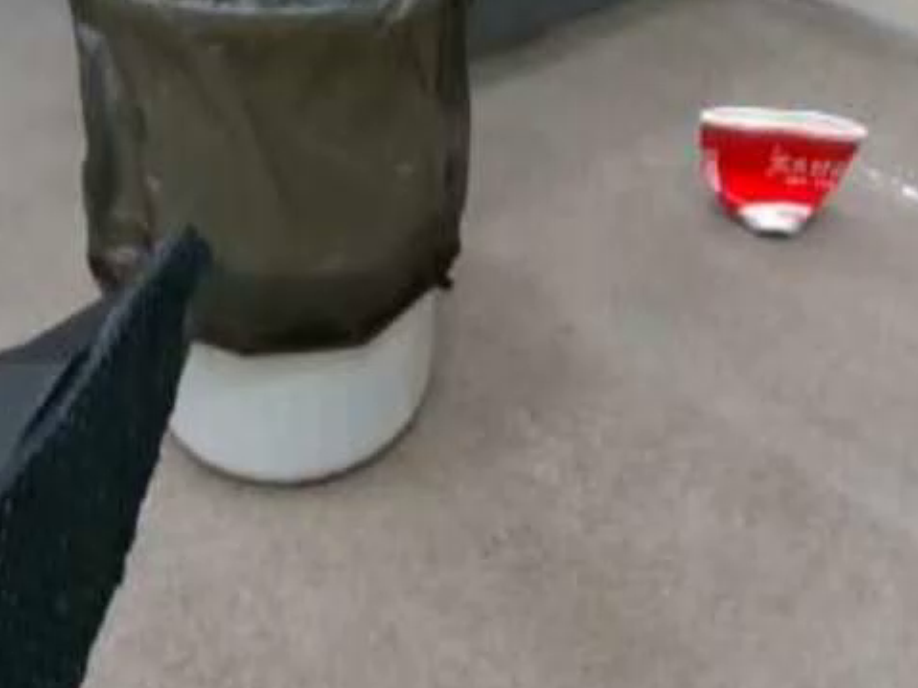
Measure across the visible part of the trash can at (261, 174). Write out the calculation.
True size ≈ 23.1 cm
Edges: (85, 165), (466, 185)
Size in pixels = sqrt((466 - 85)^2 + (185 - 165)^2) = 382 px
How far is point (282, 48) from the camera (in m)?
0.49
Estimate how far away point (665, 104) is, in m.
1.16
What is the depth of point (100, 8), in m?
0.50
